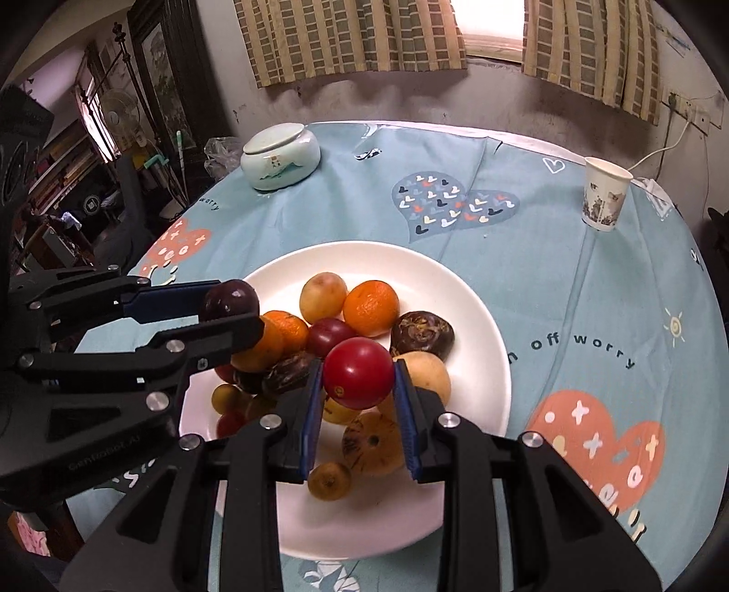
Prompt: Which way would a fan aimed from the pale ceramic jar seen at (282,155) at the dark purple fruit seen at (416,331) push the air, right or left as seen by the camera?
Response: Right

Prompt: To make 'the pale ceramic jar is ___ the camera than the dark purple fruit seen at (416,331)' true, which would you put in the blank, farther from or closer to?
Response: Farther from

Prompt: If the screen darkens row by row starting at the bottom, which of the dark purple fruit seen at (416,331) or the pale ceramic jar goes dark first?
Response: The dark purple fruit

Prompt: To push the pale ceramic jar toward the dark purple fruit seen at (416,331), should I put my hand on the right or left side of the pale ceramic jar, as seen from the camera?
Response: Left

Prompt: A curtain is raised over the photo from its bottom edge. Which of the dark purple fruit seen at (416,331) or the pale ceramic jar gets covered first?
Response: The dark purple fruit

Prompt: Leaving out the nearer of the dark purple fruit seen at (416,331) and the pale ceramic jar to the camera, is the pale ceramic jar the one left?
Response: Yes

